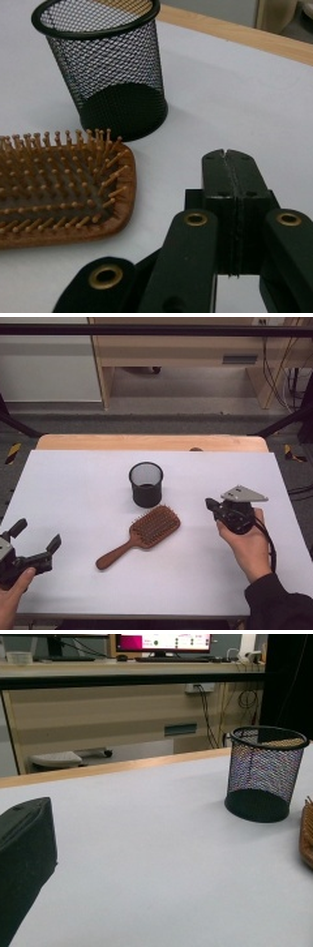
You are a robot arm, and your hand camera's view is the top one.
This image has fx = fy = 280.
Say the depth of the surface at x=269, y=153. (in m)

Looks like 0.229 m.

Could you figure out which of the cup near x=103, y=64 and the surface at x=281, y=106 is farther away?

The farther one is the surface at x=281, y=106.

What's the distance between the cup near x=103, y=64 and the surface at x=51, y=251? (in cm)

Around 13.0 cm, point to point.

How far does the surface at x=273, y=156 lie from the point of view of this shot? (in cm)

Its depth is about 22.6 cm.

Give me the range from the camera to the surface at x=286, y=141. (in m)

About 0.235 m.

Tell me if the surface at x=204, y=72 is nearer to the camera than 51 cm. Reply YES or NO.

YES.

